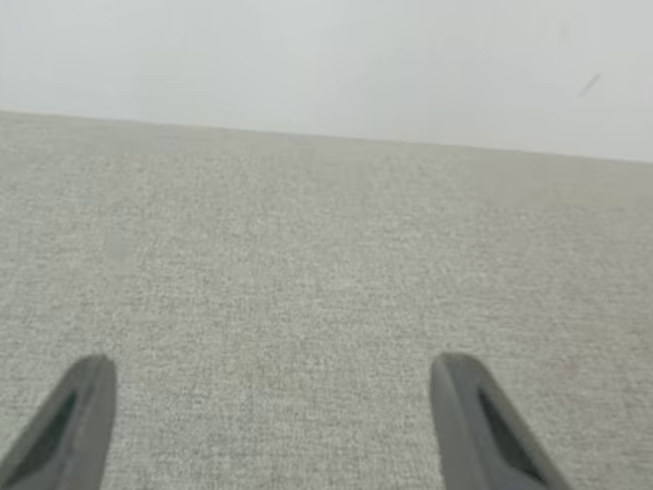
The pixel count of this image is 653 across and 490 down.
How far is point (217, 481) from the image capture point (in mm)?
189

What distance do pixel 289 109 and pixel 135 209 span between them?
28.8 centimetres

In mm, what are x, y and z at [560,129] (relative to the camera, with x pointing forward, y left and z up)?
(606, -169, 84)

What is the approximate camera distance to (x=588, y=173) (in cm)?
40.8

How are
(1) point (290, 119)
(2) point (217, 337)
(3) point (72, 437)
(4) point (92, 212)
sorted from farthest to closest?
(1) point (290, 119)
(4) point (92, 212)
(2) point (217, 337)
(3) point (72, 437)

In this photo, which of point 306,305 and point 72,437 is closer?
point 72,437

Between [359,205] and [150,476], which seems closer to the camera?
[150,476]

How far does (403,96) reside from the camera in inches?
22.78

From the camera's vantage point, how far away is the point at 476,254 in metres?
0.299

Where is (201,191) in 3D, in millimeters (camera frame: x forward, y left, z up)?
(323, 53, 22)

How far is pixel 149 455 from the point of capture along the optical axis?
0.193 metres

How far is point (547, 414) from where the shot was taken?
0.225 m

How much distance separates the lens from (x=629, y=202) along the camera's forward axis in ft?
1.232

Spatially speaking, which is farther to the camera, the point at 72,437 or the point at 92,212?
the point at 92,212

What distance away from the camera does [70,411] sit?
8.9 centimetres

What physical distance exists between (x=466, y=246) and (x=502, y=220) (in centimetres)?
3.5

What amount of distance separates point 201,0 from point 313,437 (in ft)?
1.303

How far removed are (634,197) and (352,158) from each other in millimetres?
131

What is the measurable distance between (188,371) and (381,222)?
0.400 feet

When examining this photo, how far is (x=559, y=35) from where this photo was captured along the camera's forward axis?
57.2cm

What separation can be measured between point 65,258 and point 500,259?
155mm

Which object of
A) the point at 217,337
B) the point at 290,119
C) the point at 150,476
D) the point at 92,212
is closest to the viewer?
the point at 150,476

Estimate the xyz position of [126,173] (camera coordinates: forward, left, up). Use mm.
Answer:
(332, 86, 30)
